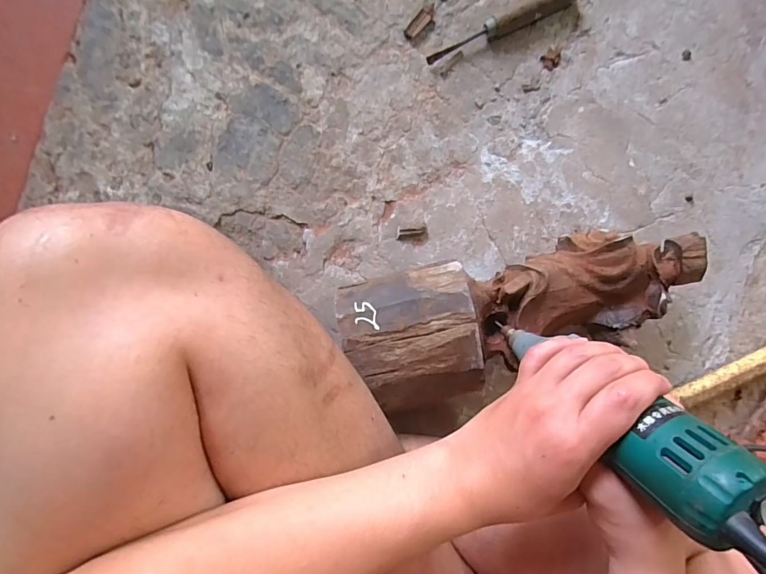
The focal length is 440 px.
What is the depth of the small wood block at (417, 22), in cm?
46.7
